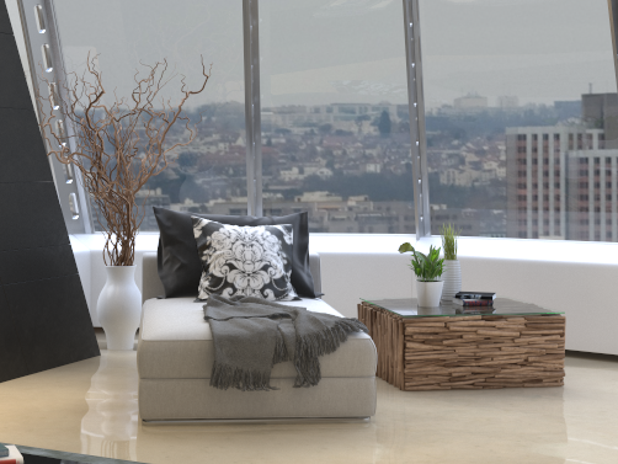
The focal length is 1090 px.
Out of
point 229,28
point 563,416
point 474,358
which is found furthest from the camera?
point 229,28

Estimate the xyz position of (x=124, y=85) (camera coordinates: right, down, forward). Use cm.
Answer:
(-141, -112, 825)

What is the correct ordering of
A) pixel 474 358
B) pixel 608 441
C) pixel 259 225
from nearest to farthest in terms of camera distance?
pixel 608 441
pixel 474 358
pixel 259 225

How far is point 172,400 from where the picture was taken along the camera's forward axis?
207 inches

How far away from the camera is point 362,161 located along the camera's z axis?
27.5 ft

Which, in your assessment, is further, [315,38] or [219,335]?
[315,38]

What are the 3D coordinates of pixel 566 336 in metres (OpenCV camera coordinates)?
(1.68, 0.68, 7.41)

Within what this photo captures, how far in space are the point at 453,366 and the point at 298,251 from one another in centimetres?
125

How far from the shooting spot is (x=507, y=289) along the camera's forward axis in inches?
301

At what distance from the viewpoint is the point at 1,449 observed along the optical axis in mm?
3653

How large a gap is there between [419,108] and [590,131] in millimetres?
1276

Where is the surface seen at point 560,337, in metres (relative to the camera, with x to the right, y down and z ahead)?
(1.42, 0.59, 6.41)

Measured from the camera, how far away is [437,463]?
4.71 m

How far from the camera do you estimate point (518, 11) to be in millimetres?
7541

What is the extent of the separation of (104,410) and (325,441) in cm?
125

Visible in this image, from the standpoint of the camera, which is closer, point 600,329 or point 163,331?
point 163,331

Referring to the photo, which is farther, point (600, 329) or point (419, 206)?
point (419, 206)

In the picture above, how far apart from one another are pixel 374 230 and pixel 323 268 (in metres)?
0.70

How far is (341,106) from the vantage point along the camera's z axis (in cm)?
825

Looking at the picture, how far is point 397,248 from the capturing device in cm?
814

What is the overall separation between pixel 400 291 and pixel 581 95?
1874 mm

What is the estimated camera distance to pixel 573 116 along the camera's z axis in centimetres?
759

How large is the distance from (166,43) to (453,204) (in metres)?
2.48
